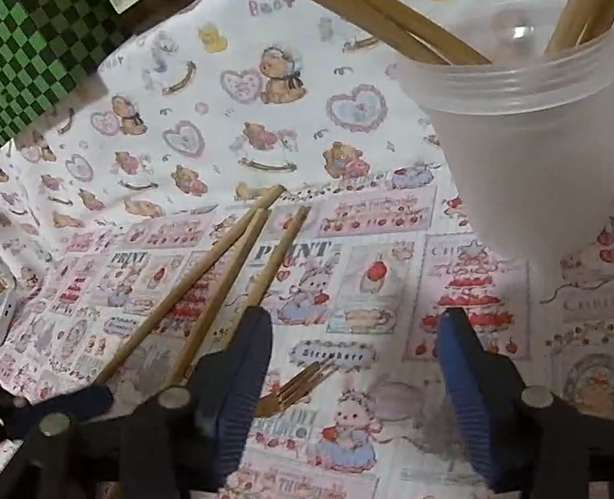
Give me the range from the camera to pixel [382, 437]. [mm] 156 mm from the camera.
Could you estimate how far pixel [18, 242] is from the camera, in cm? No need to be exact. 53 cm.
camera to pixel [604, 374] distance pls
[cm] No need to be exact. Looks like 13 cm.
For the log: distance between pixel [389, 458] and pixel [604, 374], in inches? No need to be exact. Somewhere around 3 in.
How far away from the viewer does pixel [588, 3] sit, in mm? I'd say 85 mm.
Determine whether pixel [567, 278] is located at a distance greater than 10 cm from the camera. Yes
